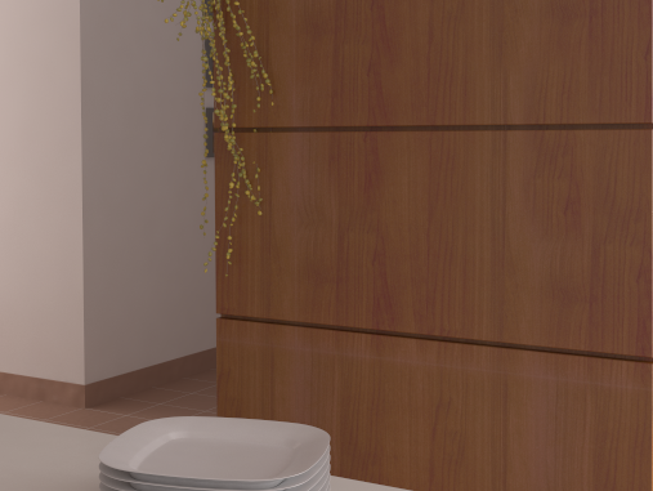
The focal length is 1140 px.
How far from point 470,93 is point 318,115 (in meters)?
0.32

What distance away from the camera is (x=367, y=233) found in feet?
7.47

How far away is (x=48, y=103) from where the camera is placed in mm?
4891

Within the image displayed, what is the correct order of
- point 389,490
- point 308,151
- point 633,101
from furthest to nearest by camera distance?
point 308,151
point 633,101
point 389,490

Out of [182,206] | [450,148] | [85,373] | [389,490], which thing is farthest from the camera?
[182,206]

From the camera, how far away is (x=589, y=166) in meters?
2.06

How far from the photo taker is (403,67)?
7.24 feet

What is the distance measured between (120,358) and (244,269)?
285 cm

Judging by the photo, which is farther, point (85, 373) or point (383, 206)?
point (85, 373)

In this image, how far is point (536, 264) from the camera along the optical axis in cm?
212

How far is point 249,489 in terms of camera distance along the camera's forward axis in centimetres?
113

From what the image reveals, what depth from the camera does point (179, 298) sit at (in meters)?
5.51

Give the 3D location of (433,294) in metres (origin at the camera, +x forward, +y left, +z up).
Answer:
(2.22, -0.20, -0.09)

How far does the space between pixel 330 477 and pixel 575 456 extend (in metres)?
0.89

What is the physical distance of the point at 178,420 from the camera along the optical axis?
51.9 inches

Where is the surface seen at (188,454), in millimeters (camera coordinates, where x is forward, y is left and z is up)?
(1229, 148, -222)

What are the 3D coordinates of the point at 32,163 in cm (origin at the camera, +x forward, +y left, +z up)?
(496, 130, 36)

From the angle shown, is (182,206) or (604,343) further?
(182,206)

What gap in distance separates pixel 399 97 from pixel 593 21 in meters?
0.39

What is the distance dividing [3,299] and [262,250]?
9.99 ft

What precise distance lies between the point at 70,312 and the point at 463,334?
306 centimetres

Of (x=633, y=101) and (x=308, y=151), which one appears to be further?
(x=308, y=151)

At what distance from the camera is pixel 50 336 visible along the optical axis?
500 centimetres
